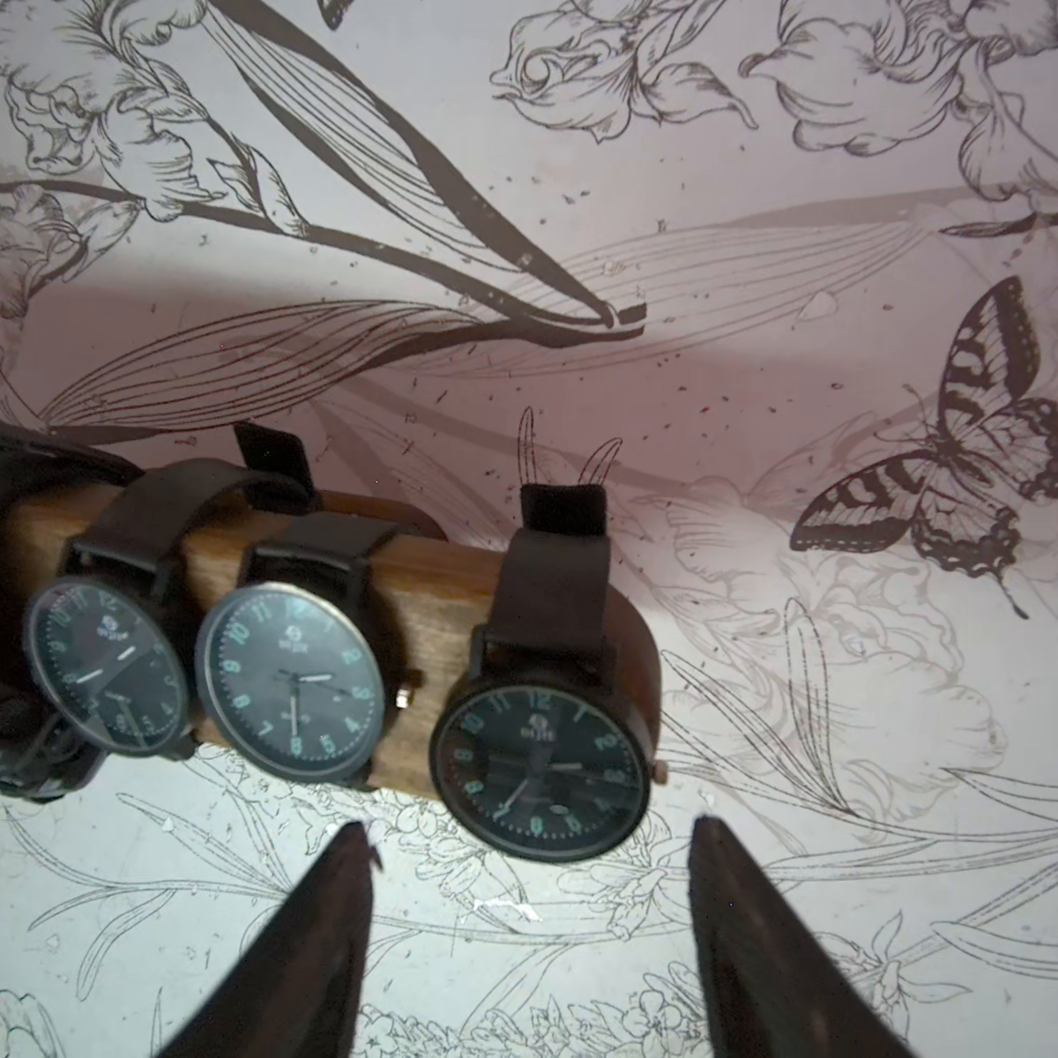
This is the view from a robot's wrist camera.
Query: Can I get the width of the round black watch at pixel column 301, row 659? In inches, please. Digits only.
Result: 1.6
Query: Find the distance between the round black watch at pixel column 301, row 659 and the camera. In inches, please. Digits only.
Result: 4.5
